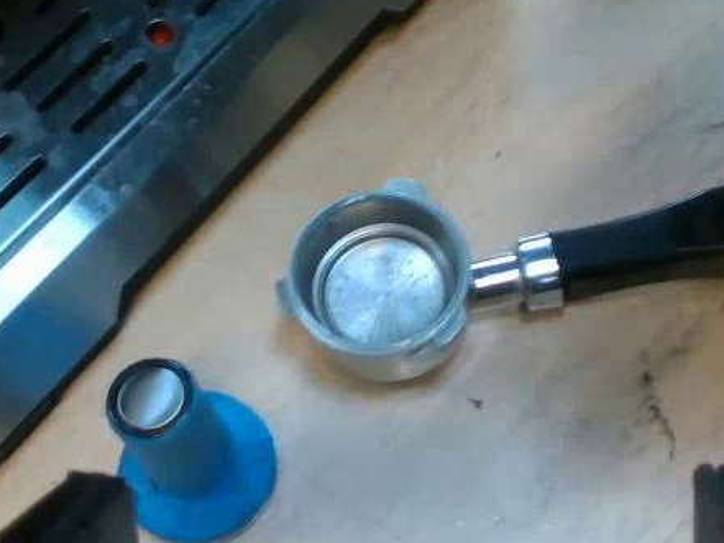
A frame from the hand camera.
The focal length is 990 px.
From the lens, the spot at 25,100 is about 339 millimeters away.
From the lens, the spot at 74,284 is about 321 millimeters away.
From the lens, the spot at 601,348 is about 344 millimeters away.
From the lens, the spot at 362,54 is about 414 millimeters away.
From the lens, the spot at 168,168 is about 334 millimeters away.
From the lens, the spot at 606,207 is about 371 millimeters away.
